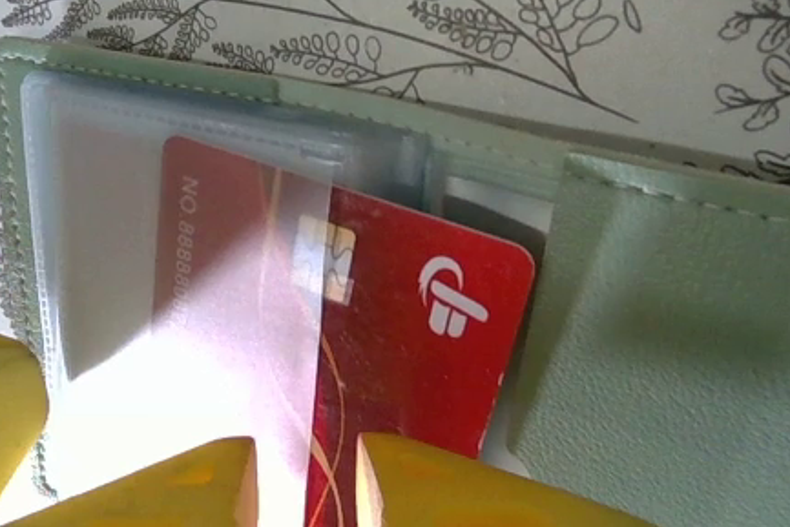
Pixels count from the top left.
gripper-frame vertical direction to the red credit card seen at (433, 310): up
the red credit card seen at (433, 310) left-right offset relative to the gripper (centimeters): 1.6 to the right
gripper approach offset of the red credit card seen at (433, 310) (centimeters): 0.6
